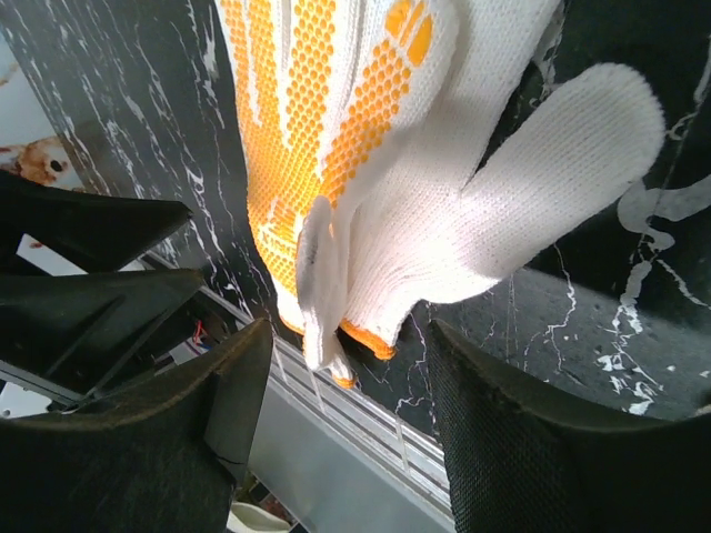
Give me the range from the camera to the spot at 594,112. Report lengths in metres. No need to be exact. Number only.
0.10
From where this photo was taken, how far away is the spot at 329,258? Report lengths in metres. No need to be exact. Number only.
0.18
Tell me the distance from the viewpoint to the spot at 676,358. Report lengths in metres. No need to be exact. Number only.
0.13
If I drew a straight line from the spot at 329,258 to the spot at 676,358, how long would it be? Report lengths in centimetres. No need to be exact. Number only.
12
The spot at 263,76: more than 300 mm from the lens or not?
No
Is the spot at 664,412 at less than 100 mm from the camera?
No
